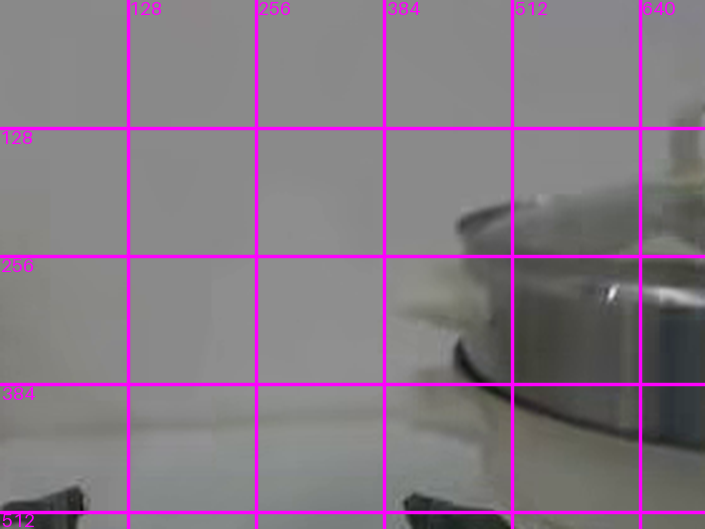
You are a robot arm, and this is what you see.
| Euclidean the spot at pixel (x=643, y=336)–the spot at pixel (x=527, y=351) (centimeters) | 5.9 |
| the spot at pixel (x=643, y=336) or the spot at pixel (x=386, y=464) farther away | spot at pixel (x=386, y=464) |
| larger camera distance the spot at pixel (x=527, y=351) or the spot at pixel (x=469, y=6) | spot at pixel (x=469, y=6) |
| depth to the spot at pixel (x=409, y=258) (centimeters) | 78.3 |
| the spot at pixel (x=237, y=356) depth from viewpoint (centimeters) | 78.4 |
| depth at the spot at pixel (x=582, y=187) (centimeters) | 78.3 |
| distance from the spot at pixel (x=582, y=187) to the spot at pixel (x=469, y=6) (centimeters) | 18.9 |
